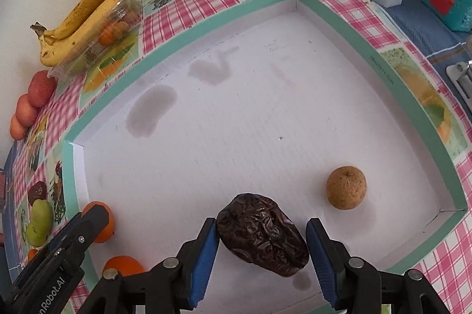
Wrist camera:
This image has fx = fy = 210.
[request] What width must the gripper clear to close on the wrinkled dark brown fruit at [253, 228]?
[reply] approximately 3.3 centimetres
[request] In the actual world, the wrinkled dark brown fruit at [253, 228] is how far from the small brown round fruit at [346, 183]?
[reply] approximately 5.6 centimetres
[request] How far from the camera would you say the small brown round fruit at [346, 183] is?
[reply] approximately 11.0 centimetres
